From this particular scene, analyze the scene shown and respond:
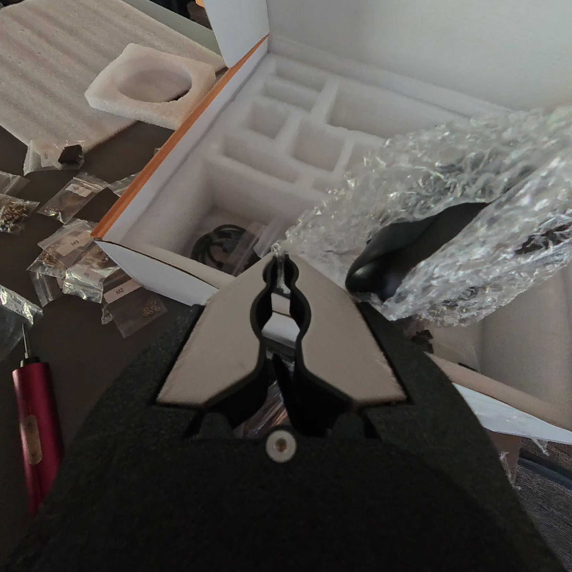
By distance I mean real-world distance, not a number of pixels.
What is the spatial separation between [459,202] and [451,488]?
0.087 m

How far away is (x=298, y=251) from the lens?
13.8cm

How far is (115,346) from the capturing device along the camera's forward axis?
217mm

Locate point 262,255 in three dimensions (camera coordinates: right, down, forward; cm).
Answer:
(-2.1, -2.7, 22.1)

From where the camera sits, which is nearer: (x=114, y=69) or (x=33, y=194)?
(x=33, y=194)

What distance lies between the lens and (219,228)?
0.814 feet

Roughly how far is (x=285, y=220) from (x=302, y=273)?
0.142 meters

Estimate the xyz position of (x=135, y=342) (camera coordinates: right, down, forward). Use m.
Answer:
(-0.128, 0.047, 0.220)

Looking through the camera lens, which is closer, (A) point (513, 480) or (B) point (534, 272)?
(B) point (534, 272)

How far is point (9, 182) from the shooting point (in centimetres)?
26.4

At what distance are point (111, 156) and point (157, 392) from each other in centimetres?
33.1

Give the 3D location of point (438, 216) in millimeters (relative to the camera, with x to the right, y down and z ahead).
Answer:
(56, -26, 96)

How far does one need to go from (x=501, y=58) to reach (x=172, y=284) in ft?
1.072

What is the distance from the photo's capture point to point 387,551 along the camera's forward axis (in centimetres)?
4.0

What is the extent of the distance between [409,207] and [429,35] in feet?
0.742

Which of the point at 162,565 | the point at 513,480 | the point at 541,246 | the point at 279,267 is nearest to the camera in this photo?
the point at 162,565

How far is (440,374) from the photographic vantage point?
0.071 m

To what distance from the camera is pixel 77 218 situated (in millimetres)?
252

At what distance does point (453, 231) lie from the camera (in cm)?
9.2

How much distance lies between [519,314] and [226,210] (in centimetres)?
27.5

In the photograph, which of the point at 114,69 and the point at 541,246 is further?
the point at 114,69

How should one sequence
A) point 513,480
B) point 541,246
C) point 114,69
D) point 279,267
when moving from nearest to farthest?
point 541,246 → point 279,267 → point 513,480 → point 114,69

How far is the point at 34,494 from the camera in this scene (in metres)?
0.167
